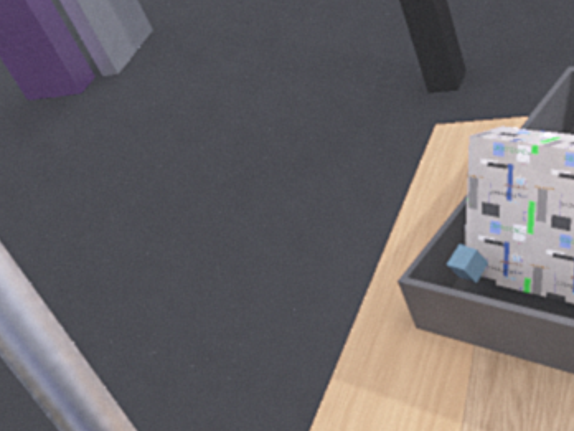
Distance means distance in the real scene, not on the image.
Going straight from pixel x=517, y=109 to pixel x=540, y=307 covers 1702 mm.
Comparing pixel x=517, y=109 with pixel x=490, y=345, the nearer to the camera is pixel x=490, y=345.
Measured point to point, pixel x=160, y=251 and pixel x=546, y=203 are 1881 mm apart.
Along the camera's viewing axis, pixel x=546, y=203 is 963 mm out.
In this image, the depth of pixel x=104, y=360 is roughly 2450 mm.
The distance from pixel x=556, y=269 to pixel x=104, y=360 is 1683 mm.
